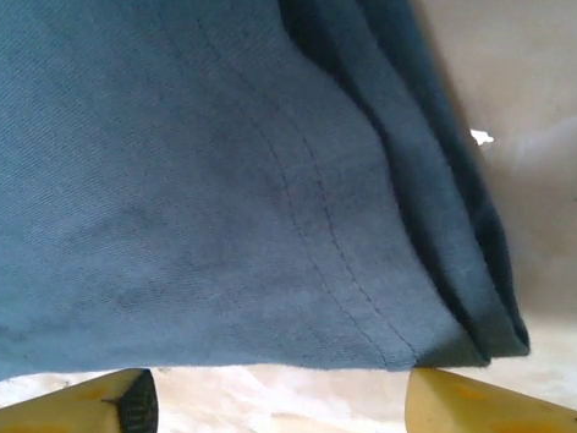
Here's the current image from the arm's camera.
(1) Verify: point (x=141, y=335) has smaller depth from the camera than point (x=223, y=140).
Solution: Nope.
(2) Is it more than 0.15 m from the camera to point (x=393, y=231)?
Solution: Nope.
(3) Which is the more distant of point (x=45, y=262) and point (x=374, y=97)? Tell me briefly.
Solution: Point (x=45, y=262) is more distant.
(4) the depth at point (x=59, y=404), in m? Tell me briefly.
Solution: Roughly 0.075 m.
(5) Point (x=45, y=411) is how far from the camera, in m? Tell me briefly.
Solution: Maybe 0.073 m.
